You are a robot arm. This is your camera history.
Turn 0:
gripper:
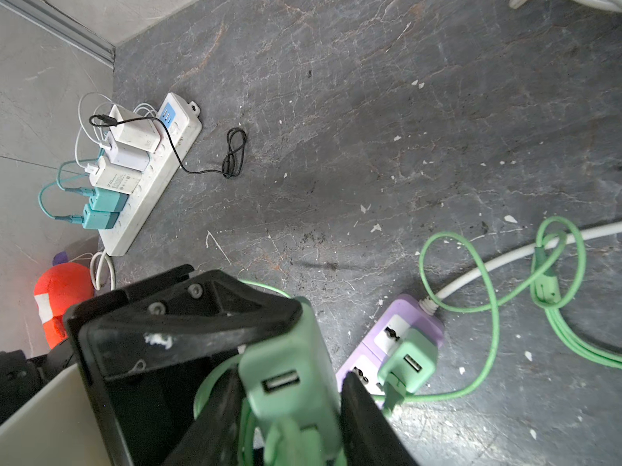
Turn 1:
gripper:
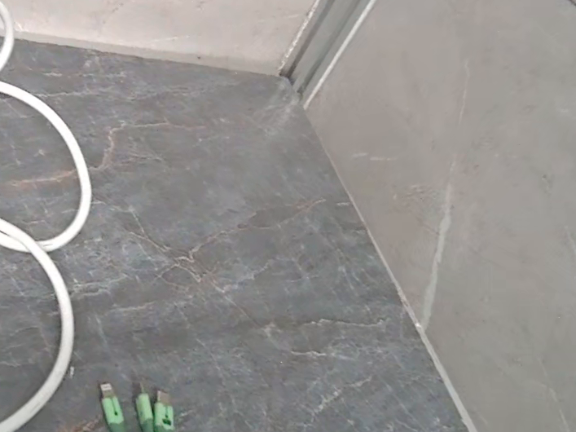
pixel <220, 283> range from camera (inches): 15.1
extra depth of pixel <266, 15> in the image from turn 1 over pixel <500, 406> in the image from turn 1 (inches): 4.0
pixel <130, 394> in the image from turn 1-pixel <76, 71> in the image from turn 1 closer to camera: pixel <130, 394> in the image from turn 1
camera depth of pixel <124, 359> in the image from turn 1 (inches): 12.2
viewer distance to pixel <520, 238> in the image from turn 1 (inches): 18.4
